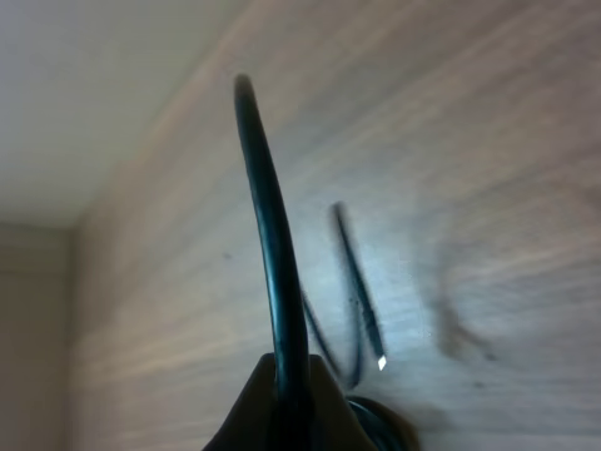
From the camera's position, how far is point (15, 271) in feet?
2.845

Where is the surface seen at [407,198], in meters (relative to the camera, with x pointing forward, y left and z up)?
(0.290, -0.076, 0.019)

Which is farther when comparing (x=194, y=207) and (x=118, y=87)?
(x=118, y=87)

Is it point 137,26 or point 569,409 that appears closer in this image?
point 569,409

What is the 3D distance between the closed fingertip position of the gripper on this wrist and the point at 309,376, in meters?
0.019

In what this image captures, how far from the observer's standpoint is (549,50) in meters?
0.232

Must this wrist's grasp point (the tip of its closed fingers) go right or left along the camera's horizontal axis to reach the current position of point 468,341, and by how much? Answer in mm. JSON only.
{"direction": "right", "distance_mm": 104}

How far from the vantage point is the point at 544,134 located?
0.754 feet

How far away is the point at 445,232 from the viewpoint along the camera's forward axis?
0.875 feet

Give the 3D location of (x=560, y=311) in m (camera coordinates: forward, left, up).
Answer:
(0.215, -0.137, -0.045)

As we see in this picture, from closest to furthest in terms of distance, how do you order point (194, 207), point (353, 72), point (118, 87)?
point (353, 72), point (194, 207), point (118, 87)

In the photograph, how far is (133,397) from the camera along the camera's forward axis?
1.947ft

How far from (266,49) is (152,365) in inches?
17.26

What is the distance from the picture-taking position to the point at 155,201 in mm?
612

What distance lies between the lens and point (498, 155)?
247 millimetres

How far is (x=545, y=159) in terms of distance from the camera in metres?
0.228

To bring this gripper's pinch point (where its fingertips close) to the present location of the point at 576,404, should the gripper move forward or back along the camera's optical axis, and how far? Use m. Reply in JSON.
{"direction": "forward", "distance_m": 0.110}

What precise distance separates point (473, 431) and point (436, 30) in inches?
10.42

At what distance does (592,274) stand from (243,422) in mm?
213

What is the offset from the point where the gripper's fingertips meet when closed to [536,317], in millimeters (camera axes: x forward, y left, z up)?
(127, -131, -16)

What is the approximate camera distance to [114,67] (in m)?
0.540

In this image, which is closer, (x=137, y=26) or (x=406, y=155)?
(x=406, y=155)

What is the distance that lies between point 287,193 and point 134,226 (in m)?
0.383

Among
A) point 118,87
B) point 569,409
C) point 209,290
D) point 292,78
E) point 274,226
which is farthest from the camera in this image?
point 118,87

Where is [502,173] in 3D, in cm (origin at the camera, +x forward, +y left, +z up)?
(24.4, -12.1, 3.1)

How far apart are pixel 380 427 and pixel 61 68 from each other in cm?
56.1

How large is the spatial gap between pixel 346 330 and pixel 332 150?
149 mm
